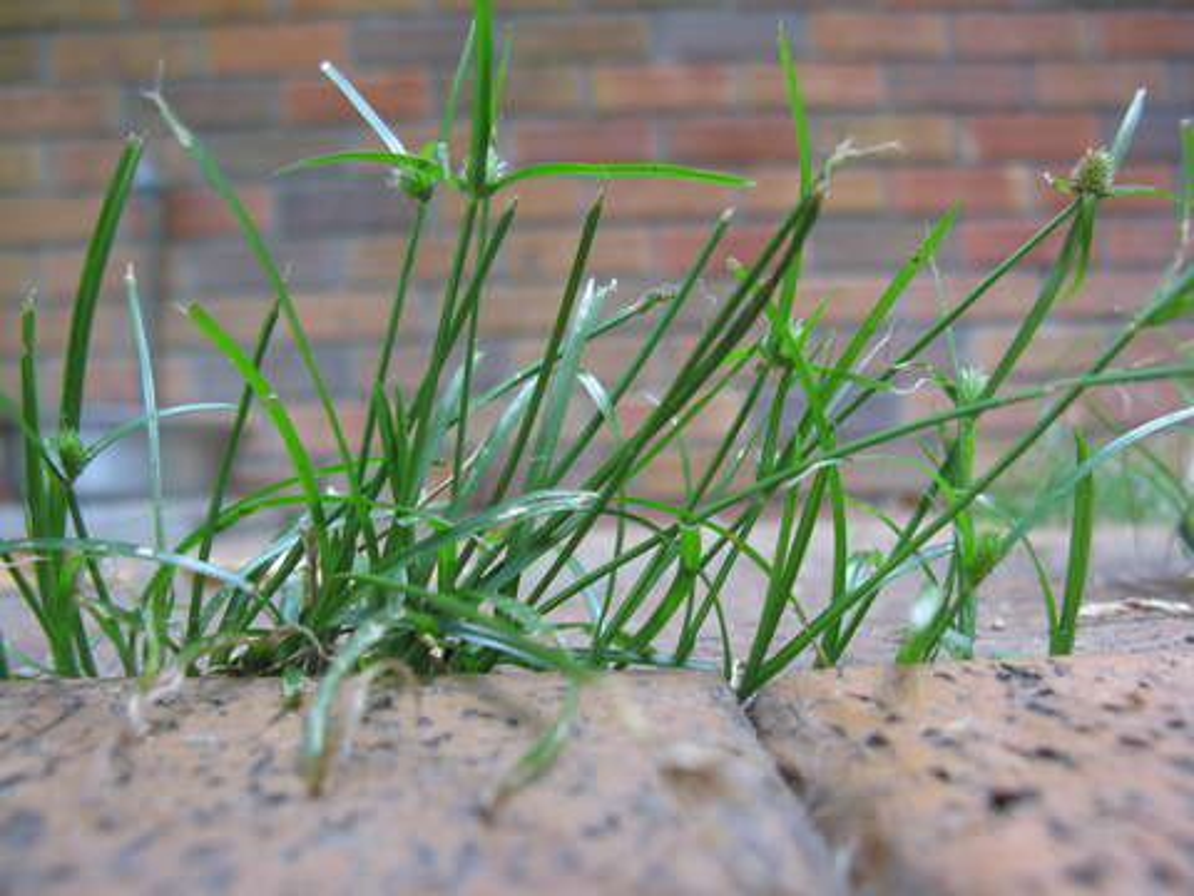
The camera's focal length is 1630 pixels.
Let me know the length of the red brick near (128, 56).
22 centimeters

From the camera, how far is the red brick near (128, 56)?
236 centimeters

